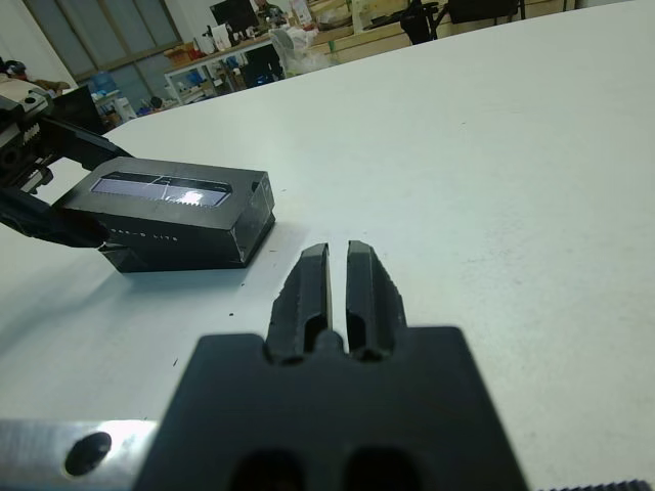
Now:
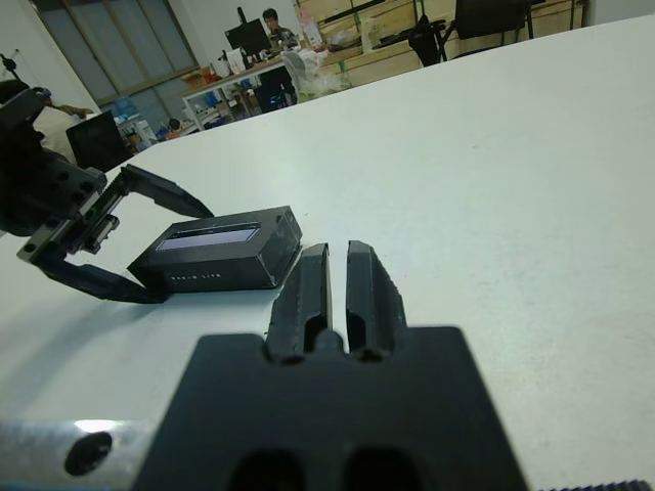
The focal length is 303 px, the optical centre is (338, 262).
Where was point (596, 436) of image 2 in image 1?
[588, 427]
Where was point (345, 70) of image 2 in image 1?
[335, 50]
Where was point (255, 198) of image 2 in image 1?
hidden
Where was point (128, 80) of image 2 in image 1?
[107, 54]
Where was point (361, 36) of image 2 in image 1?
[352, 15]
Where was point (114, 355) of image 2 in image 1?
[68, 337]
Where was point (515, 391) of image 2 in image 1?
[499, 376]
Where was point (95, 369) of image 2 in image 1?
[47, 352]
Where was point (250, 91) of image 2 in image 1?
[236, 70]
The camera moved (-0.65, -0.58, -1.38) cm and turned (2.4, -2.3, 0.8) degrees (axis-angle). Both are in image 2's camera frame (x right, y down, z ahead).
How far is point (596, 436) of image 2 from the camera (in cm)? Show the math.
In image 1: (588, 427)
Lens distortion: small
With the camera's turn undone = (588, 427) rotated by (-2.4, 2.3, -0.8) degrees = (618, 446)
Disparity in x = 618 − 596 = 22 px
Pixels from centre = 618 − 338 = 280 px
Depth = (focal length × move right − pixels from centre × move ahead) / disparity = (303 × (-0.65) − 280 × (-1.38)) / 22 = (-196.95 − (-386.4)) / 22 = 189.45 / 22 = 8.6 cm
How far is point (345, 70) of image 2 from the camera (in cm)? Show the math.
In image 1: (335, 50)
Lens distortion: small
With the camera's turn undone = (335, 50) rotated by (-2.4, 2.3, -0.8) degrees = (344, 68)
Disparity in y = 68 − 70 = -2 px, too small to triangulate
Estimated depth ≈ 251.5 cm
